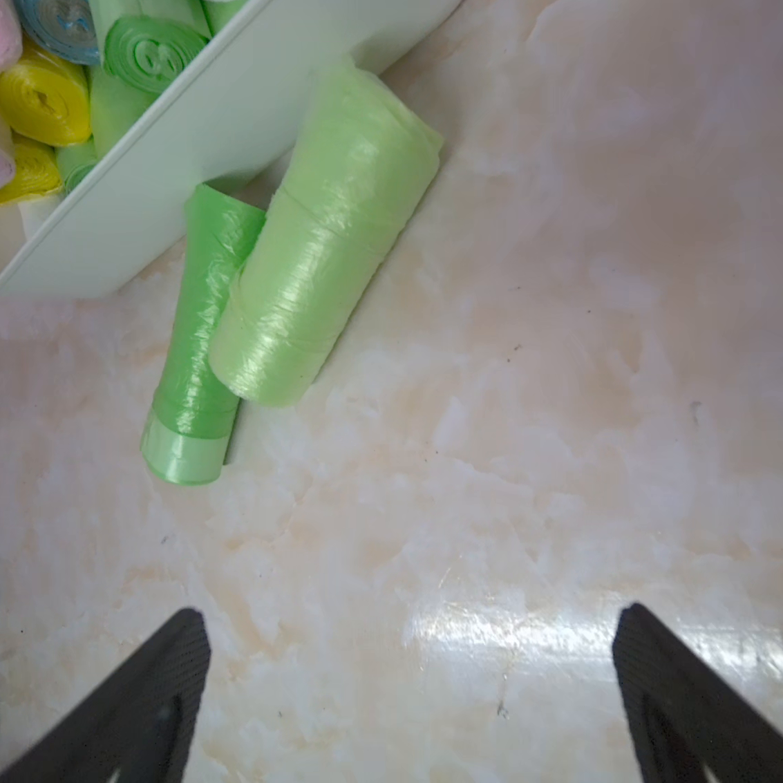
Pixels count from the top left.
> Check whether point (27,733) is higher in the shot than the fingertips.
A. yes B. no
B. no
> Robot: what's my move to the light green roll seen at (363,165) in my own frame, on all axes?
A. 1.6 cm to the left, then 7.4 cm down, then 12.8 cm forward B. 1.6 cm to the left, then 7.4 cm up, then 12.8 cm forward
B. 1.6 cm to the left, then 7.4 cm up, then 12.8 cm forward
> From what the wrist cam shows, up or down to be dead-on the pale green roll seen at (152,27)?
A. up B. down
A. up
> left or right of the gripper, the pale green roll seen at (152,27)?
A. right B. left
B. left
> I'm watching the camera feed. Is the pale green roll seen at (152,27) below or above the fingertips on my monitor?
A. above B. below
A. above
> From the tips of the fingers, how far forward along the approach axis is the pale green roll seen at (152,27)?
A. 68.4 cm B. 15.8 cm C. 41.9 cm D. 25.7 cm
B. 15.8 cm
